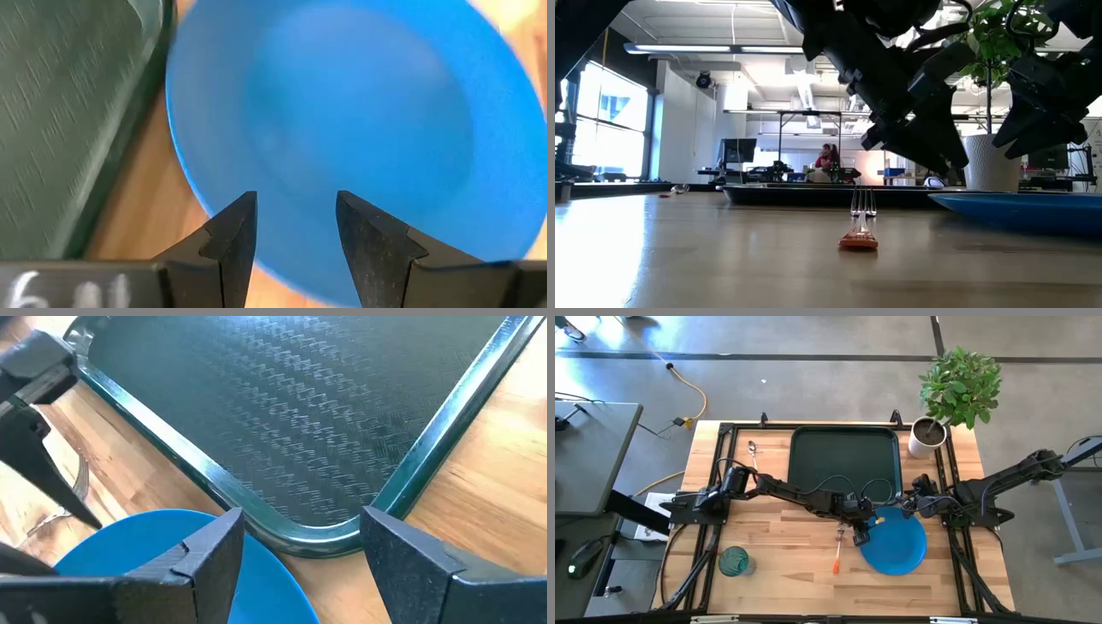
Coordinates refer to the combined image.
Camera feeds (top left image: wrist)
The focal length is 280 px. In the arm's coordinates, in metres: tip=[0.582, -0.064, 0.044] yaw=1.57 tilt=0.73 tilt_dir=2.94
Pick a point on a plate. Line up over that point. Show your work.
Plate: at (359, 111)
Spot straight below the gripper: (282, 218)
Gap right in the picture ≈ 0.051 m
Gap up in the picture ≈ 0.070 m
Picture right, in the arm's axes = (cos(yaw), sin(yaw)) = (cos(1.57), sin(1.57)) = (0.001, 1.000)
Picture up, in the arm's axes = (-sin(yaw), cos(yaw)) = (-1.000, 0.001)
Move = gap right * picture right + gap up * picture up = 0.051 * (0.001, 1.000) + 0.070 * (-1.000, 0.001) = (-0.070, 0.051) m
New position = tip + move = (0.582, -0.064) + (-0.070, 0.051) = (0.512, -0.013) m
Distance to move = sqrt((-0.070)^2 + 0.051^2) = 0.087 m
Lined up before moving (within 0.02 m)? 0.087 >= 0.02, so no
